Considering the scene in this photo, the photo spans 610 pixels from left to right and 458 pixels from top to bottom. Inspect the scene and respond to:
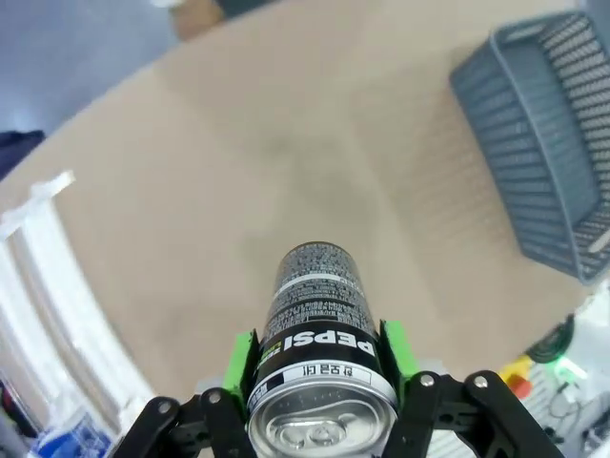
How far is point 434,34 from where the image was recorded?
1.256ft

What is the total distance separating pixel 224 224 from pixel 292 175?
95mm

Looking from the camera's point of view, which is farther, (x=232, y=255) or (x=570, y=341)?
(x=570, y=341)

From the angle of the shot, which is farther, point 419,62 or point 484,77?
point 419,62

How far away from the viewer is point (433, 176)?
0.40 m

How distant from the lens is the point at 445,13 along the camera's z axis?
1.249ft

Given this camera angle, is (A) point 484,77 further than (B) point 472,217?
No

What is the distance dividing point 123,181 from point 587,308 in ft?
2.88

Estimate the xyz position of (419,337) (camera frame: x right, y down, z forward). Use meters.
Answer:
(0.146, 0.131, 0.414)

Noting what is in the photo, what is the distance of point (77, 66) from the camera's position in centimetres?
108.8

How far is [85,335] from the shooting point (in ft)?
1.25

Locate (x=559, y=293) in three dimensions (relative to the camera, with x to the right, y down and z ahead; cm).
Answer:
(38.8, 9.0, 42.4)

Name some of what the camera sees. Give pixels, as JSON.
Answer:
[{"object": "can", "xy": [318, 305]}]

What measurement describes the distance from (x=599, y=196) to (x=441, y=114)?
31.9cm

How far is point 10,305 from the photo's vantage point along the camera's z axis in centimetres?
37.3

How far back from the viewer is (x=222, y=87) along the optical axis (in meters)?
0.37

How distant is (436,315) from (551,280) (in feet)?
0.66

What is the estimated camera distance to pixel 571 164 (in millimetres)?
407
